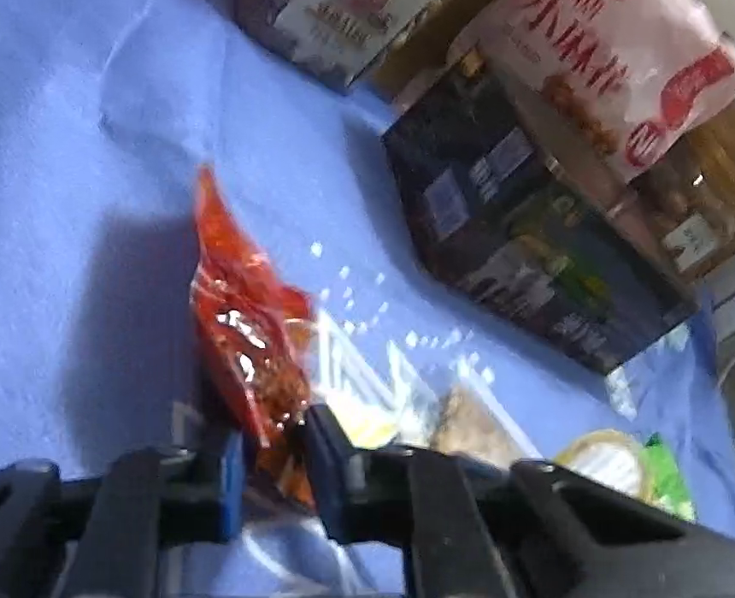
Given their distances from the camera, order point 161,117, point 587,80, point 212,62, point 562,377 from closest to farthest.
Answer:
point 161,117
point 212,62
point 562,377
point 587,80

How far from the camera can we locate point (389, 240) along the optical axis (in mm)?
298

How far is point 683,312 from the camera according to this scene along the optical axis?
381 millimetres

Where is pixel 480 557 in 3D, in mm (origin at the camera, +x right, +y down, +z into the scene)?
(15, 32, 73)

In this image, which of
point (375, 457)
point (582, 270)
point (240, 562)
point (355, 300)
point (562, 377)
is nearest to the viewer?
point (375, 457)

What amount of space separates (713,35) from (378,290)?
0.381 m

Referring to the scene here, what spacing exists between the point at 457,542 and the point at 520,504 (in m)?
0.017

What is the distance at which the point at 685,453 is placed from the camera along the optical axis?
421 millimetres

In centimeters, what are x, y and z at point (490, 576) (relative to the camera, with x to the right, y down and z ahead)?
(1.5, 3.2, 6.9)

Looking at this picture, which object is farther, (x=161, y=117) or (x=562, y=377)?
(x=562, y=377)

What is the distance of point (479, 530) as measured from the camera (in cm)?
7.9

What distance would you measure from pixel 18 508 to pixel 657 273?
1.140ft

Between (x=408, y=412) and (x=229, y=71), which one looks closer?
(x=408, y=412)

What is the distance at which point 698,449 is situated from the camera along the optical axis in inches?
20.00

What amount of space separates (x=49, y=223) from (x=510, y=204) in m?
0.203

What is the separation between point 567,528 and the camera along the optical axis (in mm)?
79

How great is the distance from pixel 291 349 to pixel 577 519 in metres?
0.091

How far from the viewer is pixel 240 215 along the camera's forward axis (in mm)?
221

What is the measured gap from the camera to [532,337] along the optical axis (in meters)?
0.359

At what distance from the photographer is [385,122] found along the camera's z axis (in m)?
0.407

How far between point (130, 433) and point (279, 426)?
3.6 cm

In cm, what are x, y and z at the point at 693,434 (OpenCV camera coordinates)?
(29.9, 12.3, 51.6)

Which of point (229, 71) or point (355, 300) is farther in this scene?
point (229, 71)
